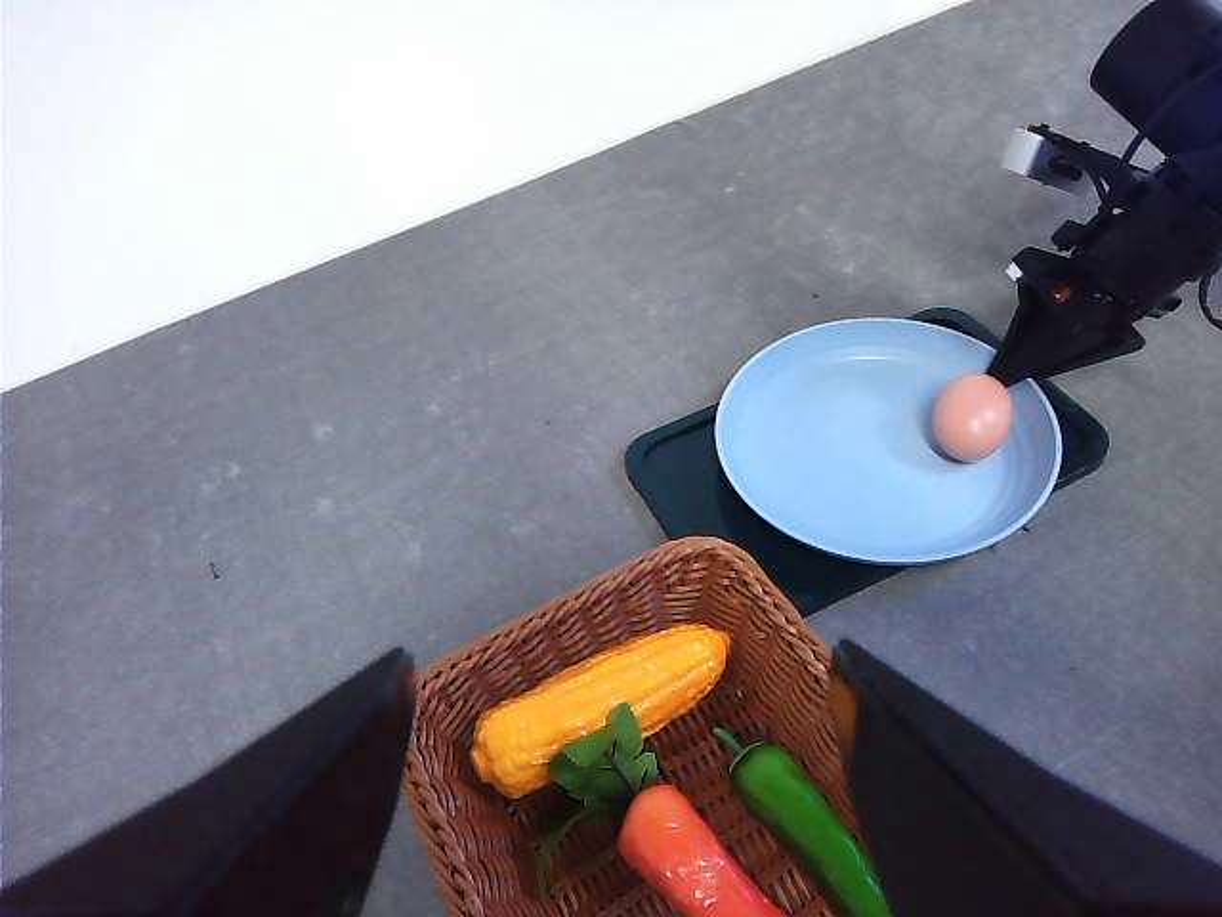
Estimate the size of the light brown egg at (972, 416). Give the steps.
Real span ≈ 5.8 cm
Opposite edges: (952, 457), (992, 377)
Span in pixels = √((992 − 952)² + (457 − 377)²) = 89 px
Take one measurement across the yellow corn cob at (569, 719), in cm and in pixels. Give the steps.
Real span ≈ 13.8 cm
Opposite edges: (476, 765), (729, 642)
Span in pixels = √((729 − 476)² + (765 − 642)²) = 281 px
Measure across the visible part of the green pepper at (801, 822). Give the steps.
Real span ≈ 2.7 cm
Opposite edges: (781, 840), (826, 801)
Span in pixels = √((826 − 781)² + (840 − 801)²) = 60 px
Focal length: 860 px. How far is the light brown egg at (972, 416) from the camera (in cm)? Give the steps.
Depth = focal length × real span / span in pixels = 860 × 5.8 / 89 = 56.0 cm
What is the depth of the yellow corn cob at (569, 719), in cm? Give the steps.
Depth = focal length × real span / span in pixels = 860 × 13.8 / 281 = 42.2 cm
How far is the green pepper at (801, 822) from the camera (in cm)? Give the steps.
Depth = focal length × real span / span in pixels = 860 × 2.7 / 60 = 38.7 cm
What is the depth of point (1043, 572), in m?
0.500
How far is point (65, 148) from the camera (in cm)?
62.6
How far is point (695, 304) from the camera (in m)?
0.690
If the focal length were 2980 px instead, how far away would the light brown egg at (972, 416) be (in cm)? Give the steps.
Depth = focal length × real span / span in pixels = 2980 × 5.8 / 89 = 194.2 cm
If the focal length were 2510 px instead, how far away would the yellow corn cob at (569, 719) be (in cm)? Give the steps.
Depth = focal length × real span / span in pixels = 2510 × 13.8 / 281 = 123.3 cm
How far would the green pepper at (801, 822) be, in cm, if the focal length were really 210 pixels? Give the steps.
Depth = focal length × real span / span in pixels = 210 × 2.7 / 60 = 9.4 cm
